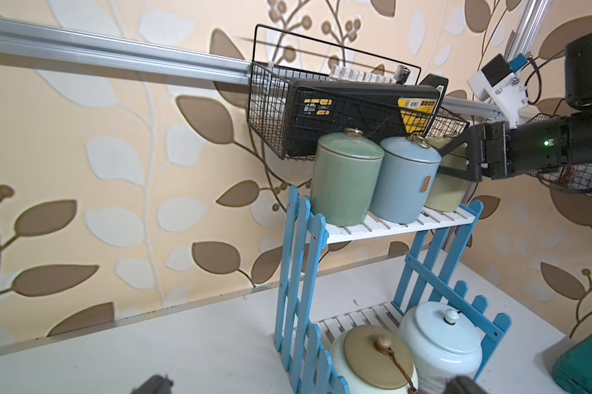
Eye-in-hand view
**Question:** Distance from the jaw tips to the white-blue canister at [411, 160] along the approach axis?
**Answer:** 277 mm more.

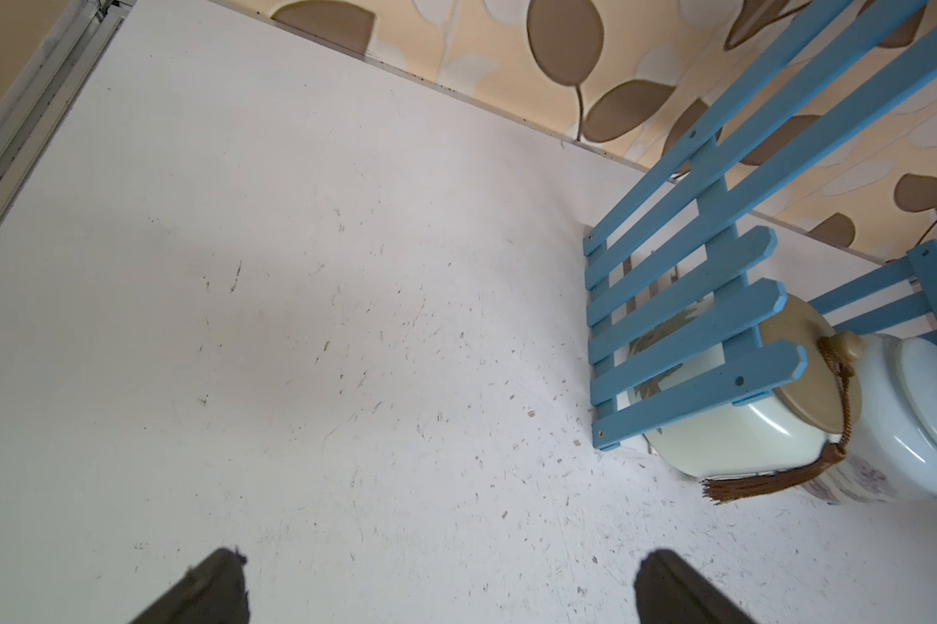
**Question:** Distance from the jaw tips to the brown tassel at [726, 490] along the approach axis?
**Answer:** 182 mm more.

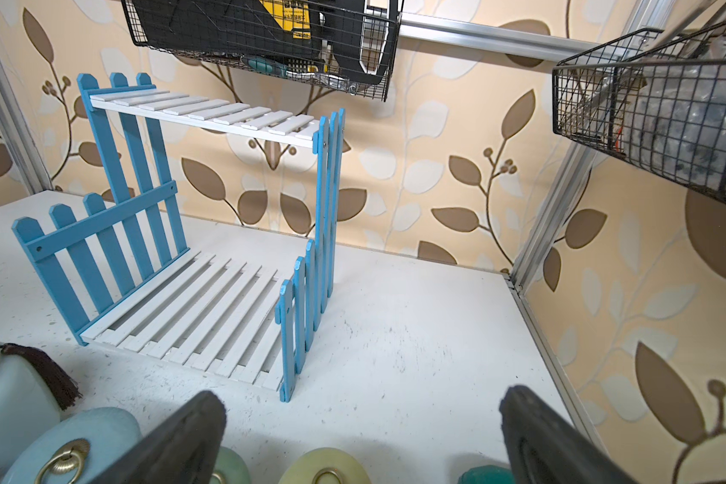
**Question:** Distance from the jaw tips to the tassel at [62, 385] along the approach axis?
**Answer:** 146 mm more.

